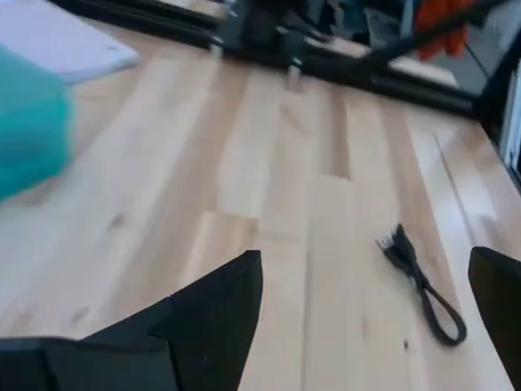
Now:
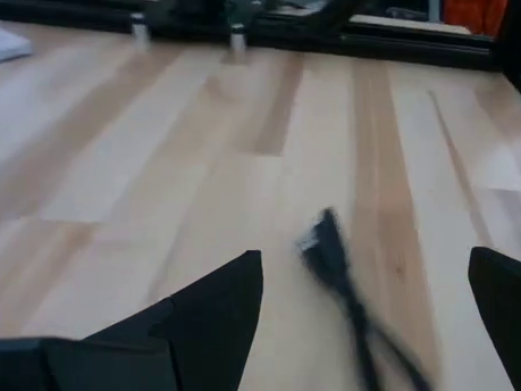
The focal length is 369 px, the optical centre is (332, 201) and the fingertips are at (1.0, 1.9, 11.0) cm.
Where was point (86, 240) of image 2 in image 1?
[256, 231]
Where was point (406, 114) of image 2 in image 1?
[421, 152]
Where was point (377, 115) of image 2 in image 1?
[403, 151]
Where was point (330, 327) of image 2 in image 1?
[406, 299]
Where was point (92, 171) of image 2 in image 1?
[235, 179]
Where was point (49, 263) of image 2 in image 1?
[242, 244]
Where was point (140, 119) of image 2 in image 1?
[247, 139]
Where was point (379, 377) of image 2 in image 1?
[438, 321]
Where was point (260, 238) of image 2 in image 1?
[356, 238]
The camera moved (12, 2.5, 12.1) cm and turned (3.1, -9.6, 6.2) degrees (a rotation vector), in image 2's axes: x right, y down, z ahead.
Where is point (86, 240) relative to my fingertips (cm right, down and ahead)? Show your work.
Same point in image 1: (256, 231)
Lens distortion: small
With the camera's turn undone = (256, 231) rotated by (-3.1, 9.6, -6.2) degrees = (323, 255)
Shift in x = 323 - 86 = 237 px
Pixels from centre = 323 - 332 = -9 px
Depth = (focal length * move right - pixels from centre * move ahead) / shift = (369 * 12 - (-9) * 12.1) / 237 = (4428 - (-108.9)) / 237 = 4536.9 / 237 = 19.1 cm
Right of the camera ≈ -12.9 cm
Down from the camera ≈ 2.0 cm
From the fingertips = (right, down, depth) - fingertips = (-12.9, 2.0, 19.1) - (1.0, 1.9, 11.0) = (-13.9, 0.1, 8.1) cm
If I closed now, would that point be between the fingertips? no
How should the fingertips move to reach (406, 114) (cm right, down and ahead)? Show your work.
Same point in image 1: (421, 152)
Lens distortion: small
With the camera's turn undone = (421, 152) rotated by (-3.1, 9.6, -6.2) degrees = (484, 157)
Shift in x = 484 - 406 = 78 px
Pixels from centre = 484 - 332 = 152 px
Depth = (focal length * move right - pixels from centre * move ahead) / shift = (369 * 12 - 152 * 12.1) / 78 = (4428 - 1839.2) / 78 = 2588.8 / 78 = 33.2 cm
Right of the camera = (x - centre x) * depth / focal length = (406 - 332) * 33.2 / 369 = 6.7 cm
Down from the camera = (y - centre y) * depth / focal length = (114 - 201) * 33.2 / 369 = -7.8 cm
From the fingertips = (right, down, depth) - fingertips = (6.7, -7.8, 33.2) - (1.0, 1.9, 11.0) = (5.7, -9.7, 22.2) cm
If I closed now, would that point be between the fingertips? no
